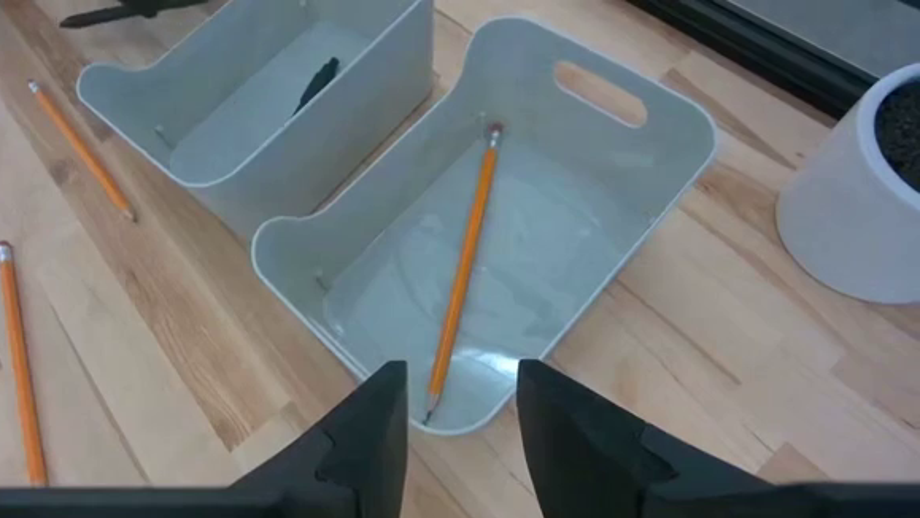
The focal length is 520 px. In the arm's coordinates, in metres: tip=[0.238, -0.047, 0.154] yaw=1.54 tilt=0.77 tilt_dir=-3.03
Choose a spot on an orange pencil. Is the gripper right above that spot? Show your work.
Orange pencil: pixel (7, 264)
Where the gripper would land: (475, 454)
Error right in the picture ≈ -0.315 m
Error up in the picture ≈ 0.124 m
Picture right, in the arm's axes = (cos(yaw), sin(yaw)) = (cos(1.54), sin(1.54)) = (0.031, 1.000)
Picture up, in the arm's axes = (-sin(yaw), cos(yaw)) = (-1.000, 0.031)
Move = error right * picture right + error up * picture up = -0.315 * (0.031, 1.000) + 0.124 * (-1.000, 0.031) = (-0.134, -0.311) m
Target = tip + move = (0.238, -0.047) + (-0.134, -0.311) = (0.104, -0.358) m
Distance to move = sqrt((-0.134)^2 + (-0.311)^2) = 0.339 m
Lined up (within 0.02 m)? 0.339 >= 0.02, so no
